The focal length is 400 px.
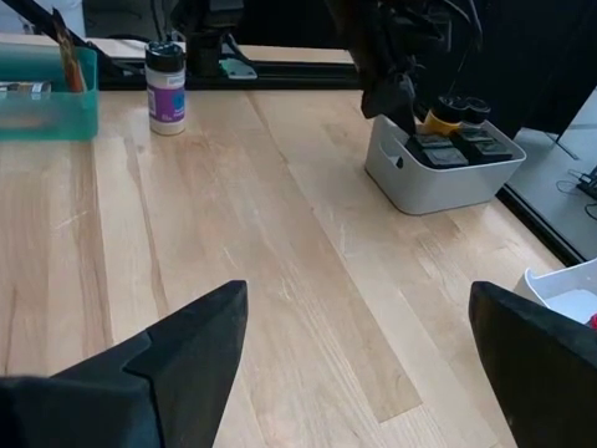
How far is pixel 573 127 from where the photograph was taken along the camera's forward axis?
3.06 m

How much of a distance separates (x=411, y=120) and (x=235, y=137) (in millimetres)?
249

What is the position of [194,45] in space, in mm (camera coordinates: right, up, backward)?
(-158, 274, -627)

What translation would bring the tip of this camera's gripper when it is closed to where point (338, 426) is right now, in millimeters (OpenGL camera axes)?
(16, -145, -215)

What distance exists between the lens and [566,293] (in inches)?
18.18

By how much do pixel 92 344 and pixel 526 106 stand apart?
6.973 ft

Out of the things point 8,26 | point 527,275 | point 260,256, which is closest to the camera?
point 527,275

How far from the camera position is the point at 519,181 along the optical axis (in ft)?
7.66

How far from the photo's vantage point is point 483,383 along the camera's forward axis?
370 mm

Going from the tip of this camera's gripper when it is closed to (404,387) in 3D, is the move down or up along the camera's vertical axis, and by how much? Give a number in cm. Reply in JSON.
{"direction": "down", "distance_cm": 12.8}

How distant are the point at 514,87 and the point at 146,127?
176.6 centimetres

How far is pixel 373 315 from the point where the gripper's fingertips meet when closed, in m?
0.31

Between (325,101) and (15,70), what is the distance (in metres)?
0.46

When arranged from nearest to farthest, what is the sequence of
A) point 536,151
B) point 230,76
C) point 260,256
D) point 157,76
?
point 260,256, point 157,76, point 230,76, point 536,151

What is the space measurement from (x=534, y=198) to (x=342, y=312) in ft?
7.39

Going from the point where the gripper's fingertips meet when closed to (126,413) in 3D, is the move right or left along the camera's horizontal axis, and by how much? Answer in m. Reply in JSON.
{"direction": "left", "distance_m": 0.039}

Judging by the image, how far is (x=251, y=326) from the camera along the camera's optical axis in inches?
14.82

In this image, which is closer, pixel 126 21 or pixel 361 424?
pixel 361 424

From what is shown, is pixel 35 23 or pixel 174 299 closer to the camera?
pixel 174 299

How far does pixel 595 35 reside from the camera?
88.62 inches

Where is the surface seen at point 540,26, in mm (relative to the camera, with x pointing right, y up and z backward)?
(986, 804, -1577)

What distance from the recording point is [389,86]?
16.37 inches

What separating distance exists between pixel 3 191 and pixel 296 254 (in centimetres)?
31.9

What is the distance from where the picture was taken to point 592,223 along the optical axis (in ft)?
7.05

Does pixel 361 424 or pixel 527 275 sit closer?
pixel 361 424

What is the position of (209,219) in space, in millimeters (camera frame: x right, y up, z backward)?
(-100, 5, -465)

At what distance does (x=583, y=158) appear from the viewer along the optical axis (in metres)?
2.71
